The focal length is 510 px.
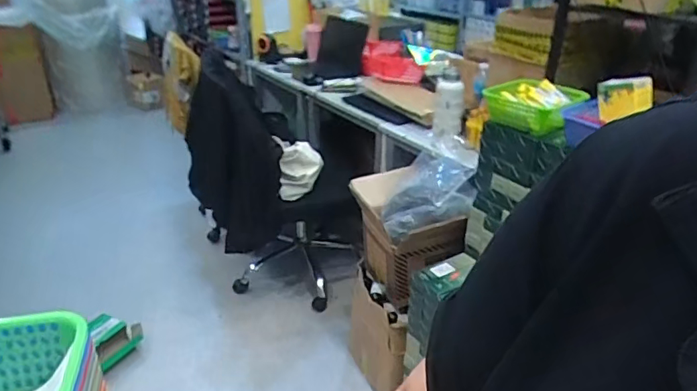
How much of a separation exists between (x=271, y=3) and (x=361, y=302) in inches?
66.14

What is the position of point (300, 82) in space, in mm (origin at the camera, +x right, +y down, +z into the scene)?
(-223, -525, 2384)

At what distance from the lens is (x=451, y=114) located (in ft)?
5.232

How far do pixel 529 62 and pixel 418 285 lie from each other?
71.7cm

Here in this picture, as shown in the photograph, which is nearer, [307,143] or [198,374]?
[198,374]

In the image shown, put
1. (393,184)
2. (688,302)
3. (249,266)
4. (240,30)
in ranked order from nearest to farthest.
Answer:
(688,302) → (393,184) → (249,266) → (240,30)

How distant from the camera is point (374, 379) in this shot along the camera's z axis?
166.0 centimetres

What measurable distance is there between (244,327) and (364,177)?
75.2 centimetres

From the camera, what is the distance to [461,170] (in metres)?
1.449

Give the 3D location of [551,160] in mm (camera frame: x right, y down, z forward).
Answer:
(458, -79, 1158)

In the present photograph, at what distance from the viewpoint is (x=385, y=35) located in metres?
2.699

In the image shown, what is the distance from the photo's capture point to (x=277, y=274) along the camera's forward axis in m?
2.188

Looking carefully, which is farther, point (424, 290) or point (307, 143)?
point (307, 143)

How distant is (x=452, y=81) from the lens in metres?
1.576

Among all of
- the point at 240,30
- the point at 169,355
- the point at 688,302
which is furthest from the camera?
the point at 240,30

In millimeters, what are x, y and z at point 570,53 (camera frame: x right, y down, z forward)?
(586, -374, 1354)

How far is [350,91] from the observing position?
2177mm

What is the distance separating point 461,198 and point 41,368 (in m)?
1.067

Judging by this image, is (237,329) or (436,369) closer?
(436,369)

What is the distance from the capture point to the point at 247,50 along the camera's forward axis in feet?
8.896

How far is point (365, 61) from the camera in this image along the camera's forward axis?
2321mm

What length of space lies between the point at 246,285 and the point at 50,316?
1.667 m

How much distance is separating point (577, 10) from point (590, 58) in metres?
0.225
